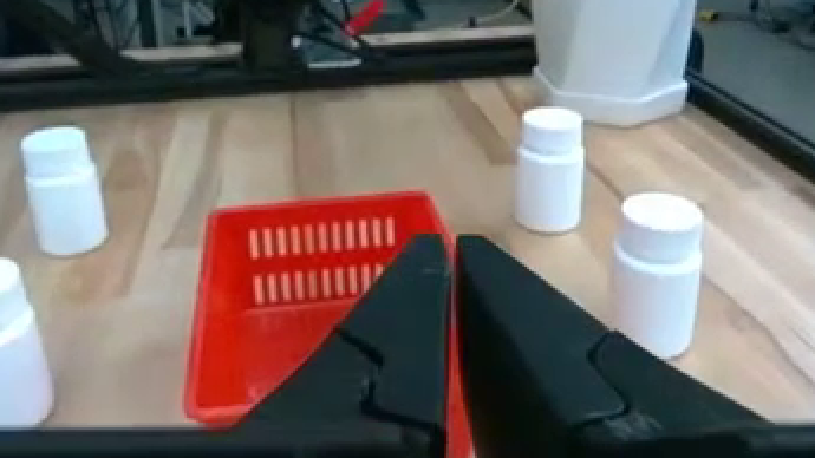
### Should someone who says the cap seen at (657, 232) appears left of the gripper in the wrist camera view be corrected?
Yes

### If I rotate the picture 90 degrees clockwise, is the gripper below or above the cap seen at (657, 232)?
Above

